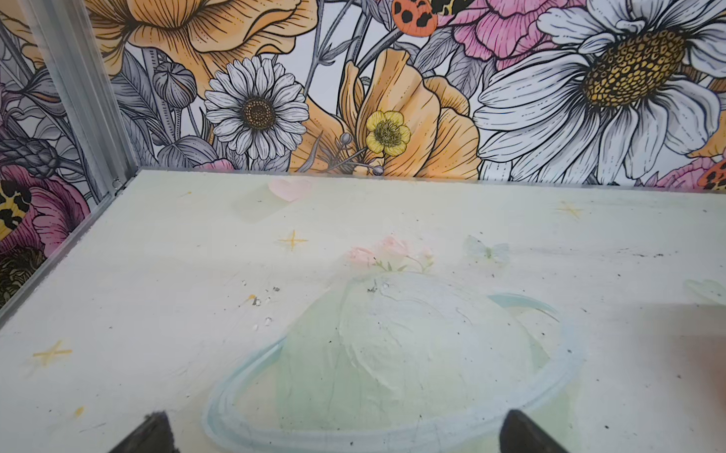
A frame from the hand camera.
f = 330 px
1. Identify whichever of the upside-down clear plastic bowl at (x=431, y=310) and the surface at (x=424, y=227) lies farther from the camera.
Not found.
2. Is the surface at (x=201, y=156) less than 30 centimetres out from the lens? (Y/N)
N.
